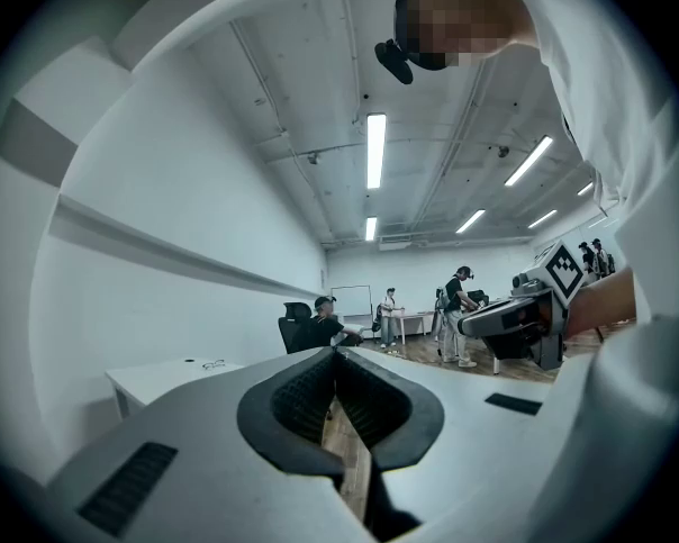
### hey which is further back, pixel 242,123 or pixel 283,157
pixel 283,157

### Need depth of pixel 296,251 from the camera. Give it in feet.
10.3

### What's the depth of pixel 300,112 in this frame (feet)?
5.2

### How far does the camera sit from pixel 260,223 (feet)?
6.4

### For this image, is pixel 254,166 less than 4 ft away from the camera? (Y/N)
N.

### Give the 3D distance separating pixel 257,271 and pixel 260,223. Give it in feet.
2.0

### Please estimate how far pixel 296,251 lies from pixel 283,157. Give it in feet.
5.4

